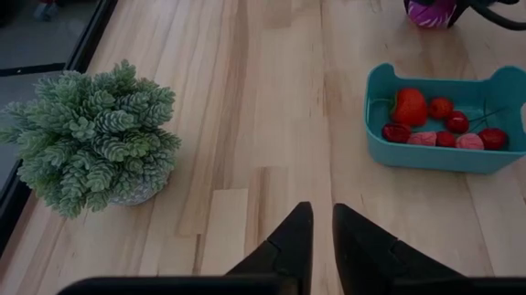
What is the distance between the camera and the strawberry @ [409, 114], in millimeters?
319mm

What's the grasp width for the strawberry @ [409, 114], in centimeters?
3.2cm

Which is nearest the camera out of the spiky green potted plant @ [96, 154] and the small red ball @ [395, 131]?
the spiky green potted plant

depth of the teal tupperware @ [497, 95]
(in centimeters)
30.5cm

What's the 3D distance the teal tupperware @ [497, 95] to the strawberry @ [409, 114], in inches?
3.5in

